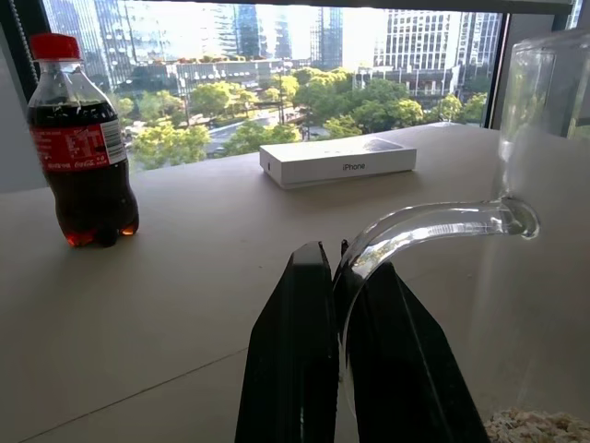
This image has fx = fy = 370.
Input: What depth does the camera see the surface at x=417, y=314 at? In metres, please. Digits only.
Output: 0.068
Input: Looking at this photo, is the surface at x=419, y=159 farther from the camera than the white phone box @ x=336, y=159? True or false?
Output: True.
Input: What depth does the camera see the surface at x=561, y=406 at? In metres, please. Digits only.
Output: 0.133
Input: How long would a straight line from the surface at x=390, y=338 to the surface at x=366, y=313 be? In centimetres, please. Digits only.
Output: 0.7
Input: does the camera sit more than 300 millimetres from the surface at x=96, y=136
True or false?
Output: False.
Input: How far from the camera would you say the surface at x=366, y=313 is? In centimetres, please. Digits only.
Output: 6.9
